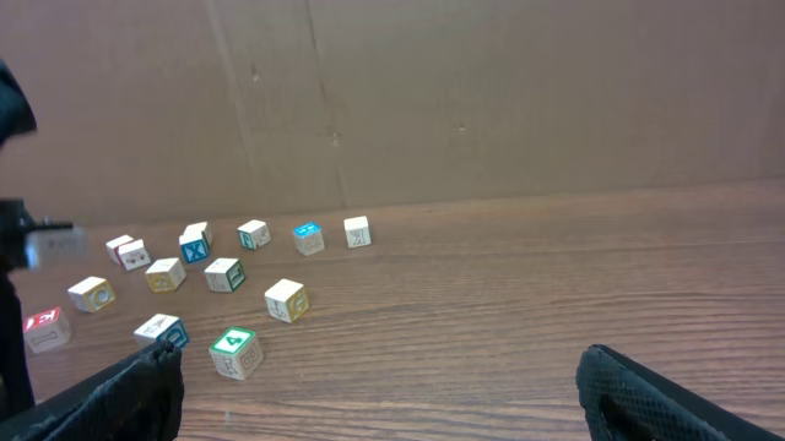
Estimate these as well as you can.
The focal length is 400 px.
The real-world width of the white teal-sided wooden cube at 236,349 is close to 5 cm.
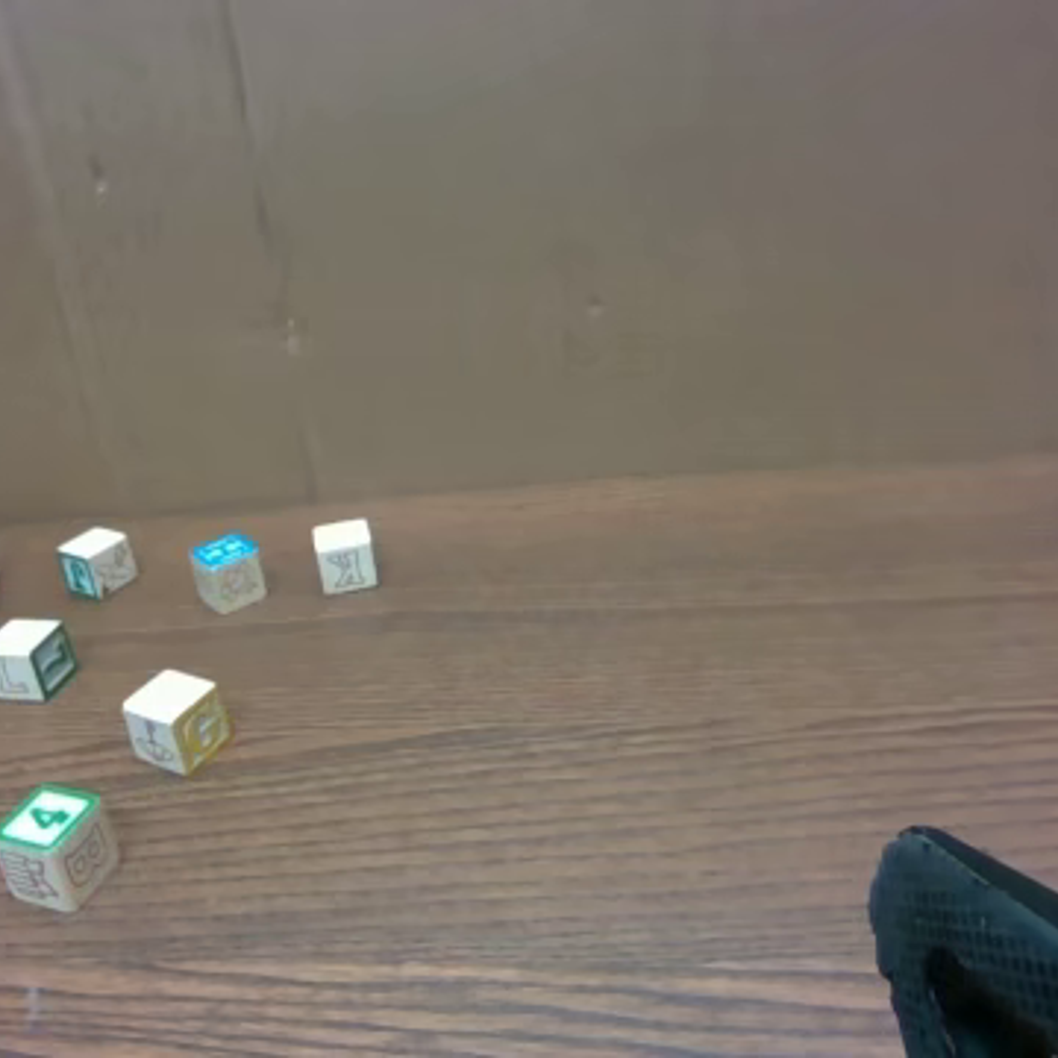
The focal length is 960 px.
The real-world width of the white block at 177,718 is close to 5 cm.
